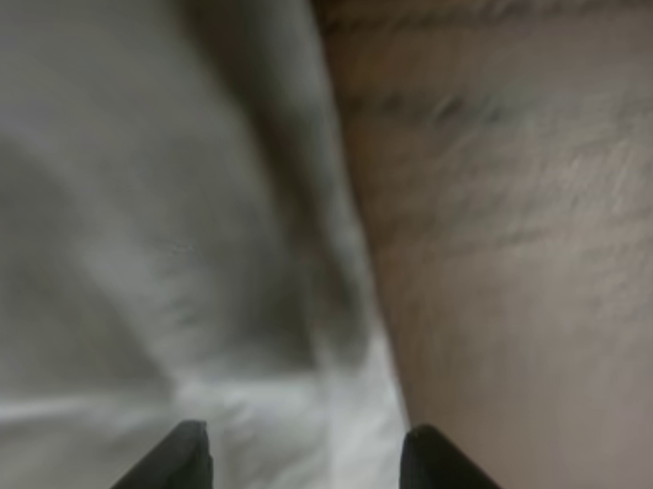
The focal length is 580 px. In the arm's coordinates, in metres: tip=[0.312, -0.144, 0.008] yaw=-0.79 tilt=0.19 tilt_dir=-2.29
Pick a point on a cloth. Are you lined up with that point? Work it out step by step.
Cloth: pixel (54, 269)
Going straight down, the gripper lands at: (303, 369)
Gap right in the image ~ -0.041 m
Gap up in the image ~ 0.024 m
Image right, in the arm's axes = (cos(yaw), sin(yaw)) = (cos(-0.79), sin(-0.79)) = (0.704, -0.710)
Image up, in the arm's axes = (-sin(yaw), cos(yaw)) = (0.710, 0.704)
Move = gap right * image right + gap up * image up = -0.041 * (0.704, -0.710) + 0.024 * (0.710, 0.704) = (-0.012, 0.046) m
Target = tip + move = (0.312, -0.144) + (-0.012, 0.046) = (0.300, -0.098) m
Length of the move = sqrt((-0.012)**2 + 0.046**2) = 0.048 m
Lined up (within 0.02 m)? 0.048 >= 0.02, so no
